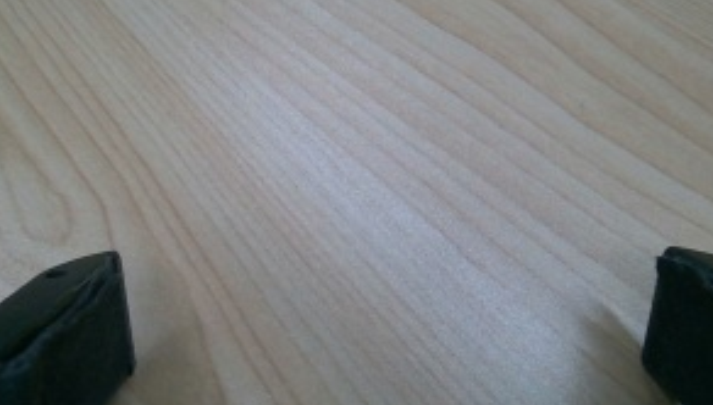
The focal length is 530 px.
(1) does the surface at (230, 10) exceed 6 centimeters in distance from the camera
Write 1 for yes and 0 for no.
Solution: 1
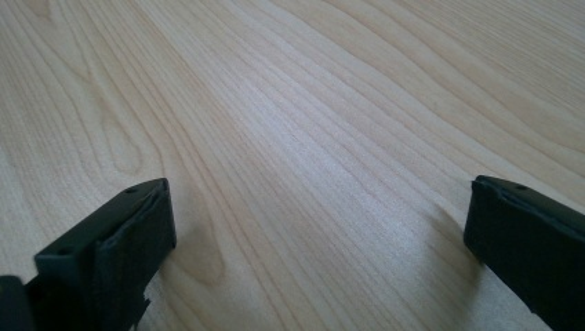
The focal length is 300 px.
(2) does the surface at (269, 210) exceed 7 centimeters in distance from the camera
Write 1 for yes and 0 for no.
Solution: 1
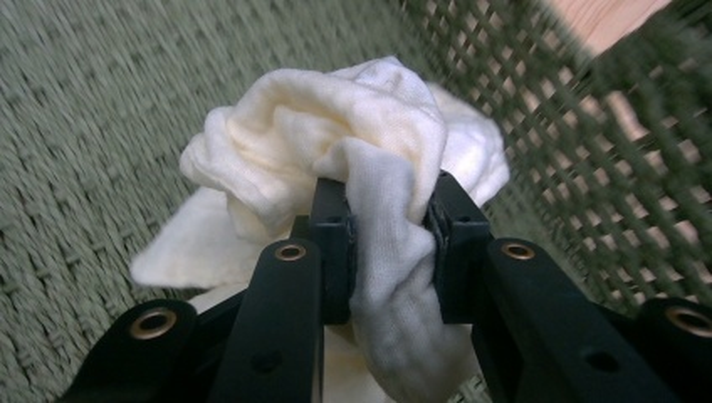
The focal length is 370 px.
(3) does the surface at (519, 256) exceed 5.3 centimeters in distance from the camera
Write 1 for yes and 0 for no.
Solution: 1
